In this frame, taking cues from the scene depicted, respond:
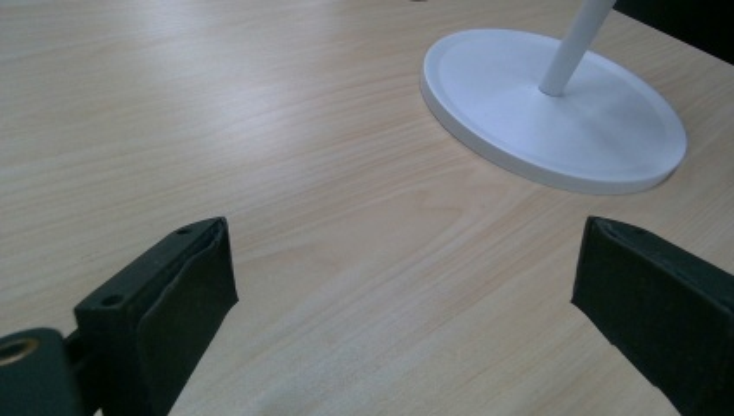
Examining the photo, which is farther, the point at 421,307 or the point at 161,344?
the point at 421,307

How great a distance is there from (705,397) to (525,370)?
0.11 metres

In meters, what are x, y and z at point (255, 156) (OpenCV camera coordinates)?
(-0.068, -0.031, 0.229)

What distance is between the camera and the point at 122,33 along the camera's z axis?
30.0 cm

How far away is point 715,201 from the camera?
0.25 metres

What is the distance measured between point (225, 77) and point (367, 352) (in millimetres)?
224

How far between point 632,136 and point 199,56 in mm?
335

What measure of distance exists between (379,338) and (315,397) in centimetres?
3.6

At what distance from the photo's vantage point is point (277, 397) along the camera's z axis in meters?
0.14

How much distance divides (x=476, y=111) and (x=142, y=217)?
221 millimetres

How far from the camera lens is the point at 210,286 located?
0.262 ft

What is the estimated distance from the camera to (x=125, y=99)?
0.25 meters

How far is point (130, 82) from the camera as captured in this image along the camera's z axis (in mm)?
261

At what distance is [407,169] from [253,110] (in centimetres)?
11.4

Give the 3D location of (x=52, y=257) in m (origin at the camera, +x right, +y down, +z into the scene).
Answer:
(-0.144, 0.022, 0.171)

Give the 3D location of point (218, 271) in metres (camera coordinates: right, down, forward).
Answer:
(-0.033, 0.014, 0.084)

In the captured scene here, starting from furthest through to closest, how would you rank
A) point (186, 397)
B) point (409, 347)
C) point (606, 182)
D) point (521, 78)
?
point (521, 78), point (606, 182), point (409, 347), point (186, 397)

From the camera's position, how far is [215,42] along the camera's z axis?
0.31 metres

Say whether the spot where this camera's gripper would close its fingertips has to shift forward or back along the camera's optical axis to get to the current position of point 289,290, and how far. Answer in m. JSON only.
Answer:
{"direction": "forward", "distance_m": 0.061}

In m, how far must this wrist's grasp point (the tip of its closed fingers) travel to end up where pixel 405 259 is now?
0.08

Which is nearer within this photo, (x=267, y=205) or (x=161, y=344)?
(x=161, y=344)

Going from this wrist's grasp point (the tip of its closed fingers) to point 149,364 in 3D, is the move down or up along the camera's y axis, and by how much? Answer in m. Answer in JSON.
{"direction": "down", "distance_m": 0.018}

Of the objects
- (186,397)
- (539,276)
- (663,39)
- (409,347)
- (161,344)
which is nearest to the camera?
(161,344)

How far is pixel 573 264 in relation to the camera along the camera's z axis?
0.672ft

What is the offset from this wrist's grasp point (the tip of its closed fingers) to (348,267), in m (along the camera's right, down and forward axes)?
(-0.019, 0.022, 0.073)

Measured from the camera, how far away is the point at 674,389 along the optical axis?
0.07 metres

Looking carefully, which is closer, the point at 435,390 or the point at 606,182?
the point at 435,390
